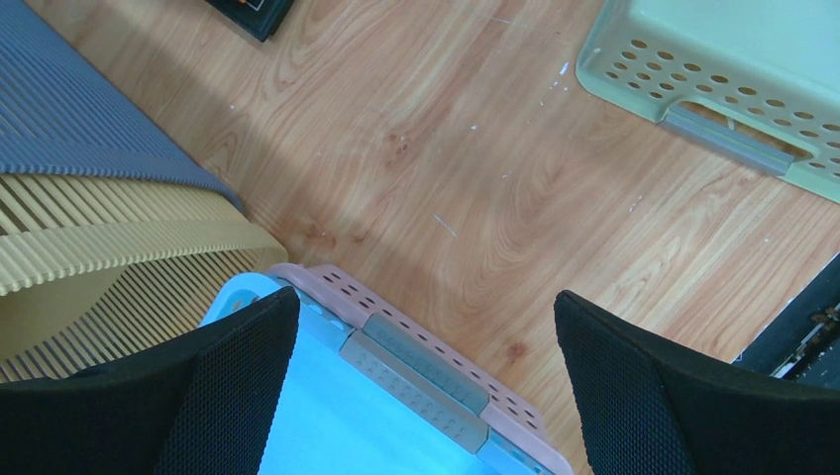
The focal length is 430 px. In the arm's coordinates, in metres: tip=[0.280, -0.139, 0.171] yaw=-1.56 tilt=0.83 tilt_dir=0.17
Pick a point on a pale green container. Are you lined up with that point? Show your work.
Pale green container: at (739, 56)
Where the gripper would land if lowered straight down: (467, 255)
Error right in the picture: about 0.131 m
Error up in the picture: about 0.104 m
Picture right, in the arm's axes = (cos(yaw), sin(yaw)) = (cos(-1.56), sin(-1.56)) = (0.011, -1.000)
Picture up, in the arm's axes = (-sin(yaw), cos(yaw)) = (1.000, 0.011)
Move = error right * picture right + error up * picture up = 0.131 * (0.011, -1.000) + 0.104 * (1.000, 0.011) = (0.105, -0.130) m
New position = tip + move = (0.280, -0.139) + (0.105, -0.130) = (0.385, -0.269) m
Distance to move = sqrt(0.105^2 + (-0.130)^2) = 0.167 m
Lined up (within 0.02 m)? 0.167 >= 0.02, so no
